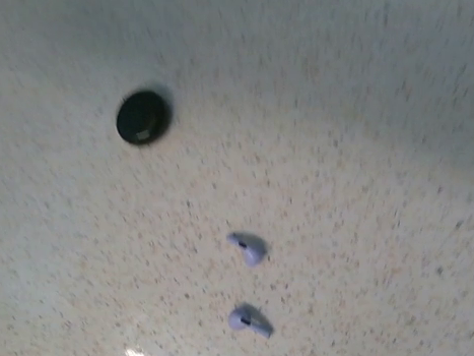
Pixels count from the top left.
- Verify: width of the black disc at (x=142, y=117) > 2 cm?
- Yes
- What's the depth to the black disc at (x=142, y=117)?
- Approximately 33.3 cm
